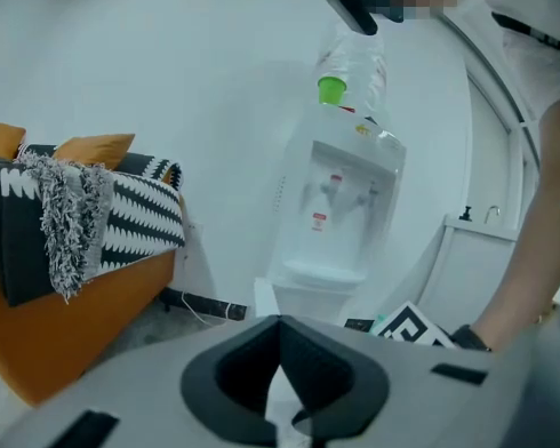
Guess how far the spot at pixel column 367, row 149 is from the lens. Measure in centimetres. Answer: 37.6 centimetres
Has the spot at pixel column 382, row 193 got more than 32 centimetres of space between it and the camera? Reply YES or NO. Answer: YES
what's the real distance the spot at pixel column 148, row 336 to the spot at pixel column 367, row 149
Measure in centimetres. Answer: 95.8 centimetres
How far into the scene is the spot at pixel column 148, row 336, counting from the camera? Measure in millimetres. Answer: 495 millimetres
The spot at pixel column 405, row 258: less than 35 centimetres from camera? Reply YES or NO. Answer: NO
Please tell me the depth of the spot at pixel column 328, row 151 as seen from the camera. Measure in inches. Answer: 14.8 inches
